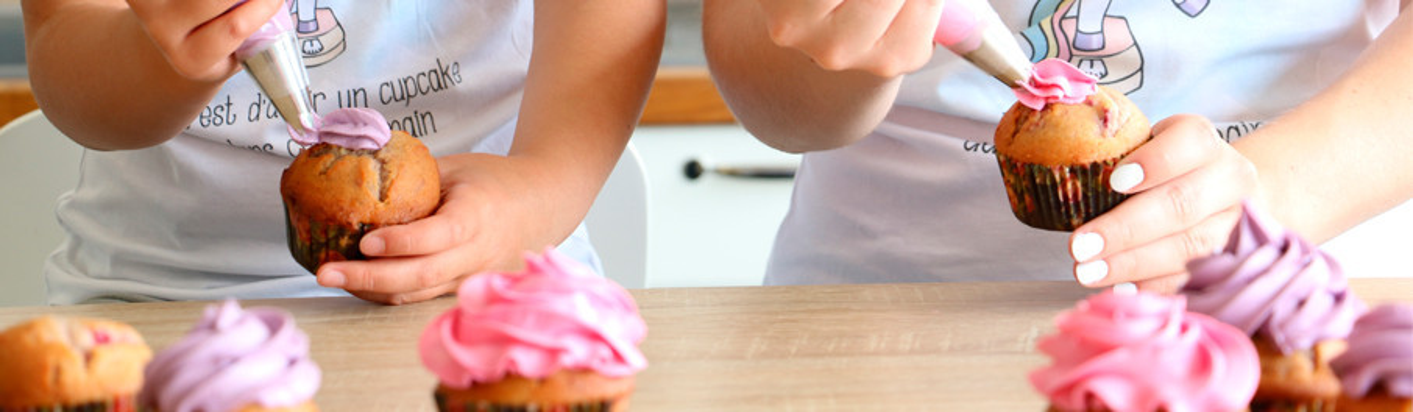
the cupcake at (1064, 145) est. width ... 2.8 in
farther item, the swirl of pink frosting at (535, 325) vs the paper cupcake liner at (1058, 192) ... The paper cupcake liner
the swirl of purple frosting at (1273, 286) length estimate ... 2.5 in
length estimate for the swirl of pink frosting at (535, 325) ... 3.0 in
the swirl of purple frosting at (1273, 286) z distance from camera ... 30.1 in
